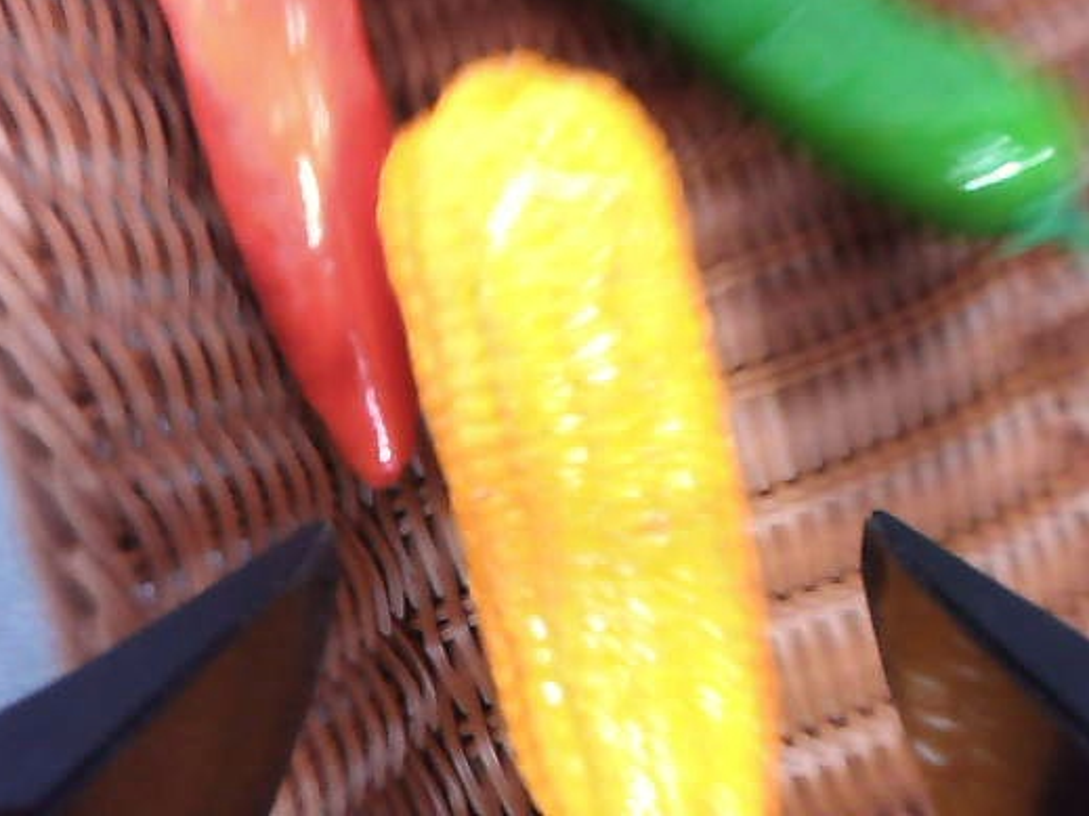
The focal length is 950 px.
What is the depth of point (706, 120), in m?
0.192
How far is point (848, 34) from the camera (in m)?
0.165
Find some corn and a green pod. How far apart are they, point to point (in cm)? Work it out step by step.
Corn: at (578, 460), depth ≈ 13.8 cm
Green pod: at (821, 40), depth ≈ 16.6 cm
Gap in the image plane ≈ 8.1 cm
Depth gap = 16.6 - 13.8 = 2.8 cm
Total distance = sqrt(gap in the image plane^2 + depth gap^2) = sqrt(8.1^2 + 2.8^2) = 8.6 cm
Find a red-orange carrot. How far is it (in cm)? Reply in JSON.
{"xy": [271, 82], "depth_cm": 15.8}
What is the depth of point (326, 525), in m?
0.120
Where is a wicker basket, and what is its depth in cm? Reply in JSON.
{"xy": [924, 437], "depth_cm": 18.6}
